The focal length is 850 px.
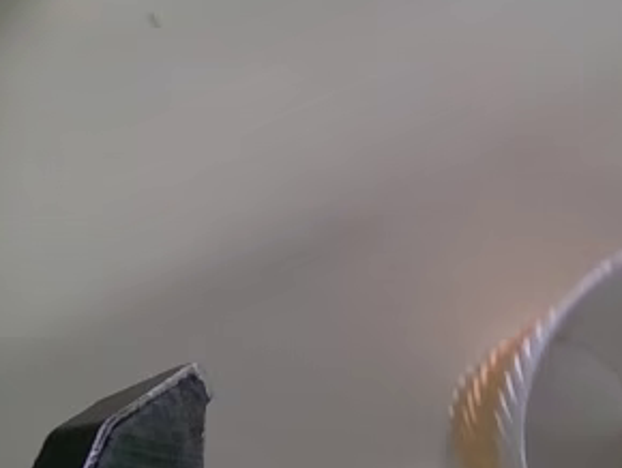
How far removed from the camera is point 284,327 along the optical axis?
214 millimetres

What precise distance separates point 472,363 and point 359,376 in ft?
0.102

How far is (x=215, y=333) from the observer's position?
211 millimetres

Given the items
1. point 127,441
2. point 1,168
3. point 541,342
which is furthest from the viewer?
point 1,168

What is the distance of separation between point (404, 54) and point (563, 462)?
0.388ft

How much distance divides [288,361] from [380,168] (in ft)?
0.185

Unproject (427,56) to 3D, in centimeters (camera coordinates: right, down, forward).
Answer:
(3.2, -4.8, 23.3)

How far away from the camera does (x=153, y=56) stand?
0.222 m

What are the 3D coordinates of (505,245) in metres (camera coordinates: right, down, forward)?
(0.053, 0.003, 0.228)

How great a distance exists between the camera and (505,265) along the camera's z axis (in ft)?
0.744

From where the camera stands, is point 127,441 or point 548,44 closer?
point 127,441

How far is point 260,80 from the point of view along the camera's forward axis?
225 millimetres

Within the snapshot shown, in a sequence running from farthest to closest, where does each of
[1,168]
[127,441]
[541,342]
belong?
1. [1,168]
2. [541,342]
3. [127,441]

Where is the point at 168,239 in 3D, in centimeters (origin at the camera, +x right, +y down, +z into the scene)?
(-3.5, 0.2, 21.4)

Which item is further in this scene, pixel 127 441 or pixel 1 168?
pixel 1 168

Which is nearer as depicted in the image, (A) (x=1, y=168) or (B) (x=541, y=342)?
(B) (x=541, y=342)

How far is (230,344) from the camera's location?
211mm

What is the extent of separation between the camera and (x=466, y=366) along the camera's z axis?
220mm

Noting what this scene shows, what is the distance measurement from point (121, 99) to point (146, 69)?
0.034ft

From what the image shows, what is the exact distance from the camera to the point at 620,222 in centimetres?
23.5

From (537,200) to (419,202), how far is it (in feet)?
0.112

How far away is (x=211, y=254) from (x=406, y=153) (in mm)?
58

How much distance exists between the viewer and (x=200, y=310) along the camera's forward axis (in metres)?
0.212
